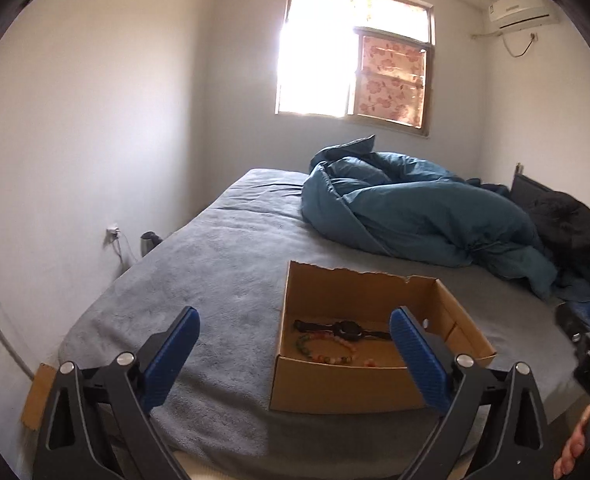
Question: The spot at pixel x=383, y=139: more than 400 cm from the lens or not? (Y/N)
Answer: N.

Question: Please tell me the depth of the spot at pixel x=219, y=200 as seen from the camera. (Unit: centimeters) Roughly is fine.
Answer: 100 cm.

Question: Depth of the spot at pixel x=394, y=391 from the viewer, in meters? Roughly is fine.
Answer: 0.22 m.

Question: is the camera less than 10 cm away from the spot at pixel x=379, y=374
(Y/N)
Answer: N.

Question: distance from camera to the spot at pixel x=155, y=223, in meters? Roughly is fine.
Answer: 1.52 m.

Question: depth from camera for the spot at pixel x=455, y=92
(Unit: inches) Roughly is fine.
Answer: 62 in.

